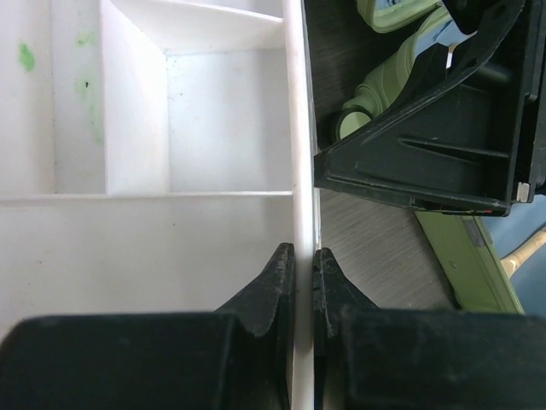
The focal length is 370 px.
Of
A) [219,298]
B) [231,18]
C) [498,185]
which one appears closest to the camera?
[498,185]

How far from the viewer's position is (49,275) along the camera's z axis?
0.657ft

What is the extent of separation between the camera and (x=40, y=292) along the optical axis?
0.201 m

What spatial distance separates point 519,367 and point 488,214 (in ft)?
0.543

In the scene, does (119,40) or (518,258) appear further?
(518,258)

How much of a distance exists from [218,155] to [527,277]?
510 mm

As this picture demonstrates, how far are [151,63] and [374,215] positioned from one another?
0.314m

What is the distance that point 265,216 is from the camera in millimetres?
183

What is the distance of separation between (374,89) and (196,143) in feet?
0.792

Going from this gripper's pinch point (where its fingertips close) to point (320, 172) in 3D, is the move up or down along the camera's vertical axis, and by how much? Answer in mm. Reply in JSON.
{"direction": "up", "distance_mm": 33}

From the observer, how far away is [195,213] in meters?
0.189

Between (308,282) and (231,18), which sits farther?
(231,18)

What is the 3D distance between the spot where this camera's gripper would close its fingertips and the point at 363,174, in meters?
0.044

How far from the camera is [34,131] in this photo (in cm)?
22.1

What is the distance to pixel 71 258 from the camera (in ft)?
0.653

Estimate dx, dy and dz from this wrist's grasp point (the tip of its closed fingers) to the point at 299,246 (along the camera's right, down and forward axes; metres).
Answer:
(-0.002, -0.004, -0.019)

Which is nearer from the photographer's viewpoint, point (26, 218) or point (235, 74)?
point (26, 218)

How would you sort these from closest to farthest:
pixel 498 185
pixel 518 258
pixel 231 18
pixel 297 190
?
pixel 297 190
pixel 498 185
pixel 231 18
pixel 518 258

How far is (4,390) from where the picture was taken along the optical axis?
0.105 feet

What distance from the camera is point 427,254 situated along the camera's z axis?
473mm

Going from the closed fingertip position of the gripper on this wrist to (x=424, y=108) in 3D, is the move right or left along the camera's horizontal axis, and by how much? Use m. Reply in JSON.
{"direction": "right", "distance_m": 0.058}

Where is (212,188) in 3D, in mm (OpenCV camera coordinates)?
(-36, -10, 231)

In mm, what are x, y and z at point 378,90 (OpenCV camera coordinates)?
(114, -123, 388)

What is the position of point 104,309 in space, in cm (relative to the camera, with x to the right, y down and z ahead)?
(-8.6, 5.4, 19.6)

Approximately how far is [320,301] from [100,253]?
148 millimetres

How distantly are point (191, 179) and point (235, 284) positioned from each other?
0.082 metres

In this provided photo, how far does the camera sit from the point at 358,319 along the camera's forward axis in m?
0.033
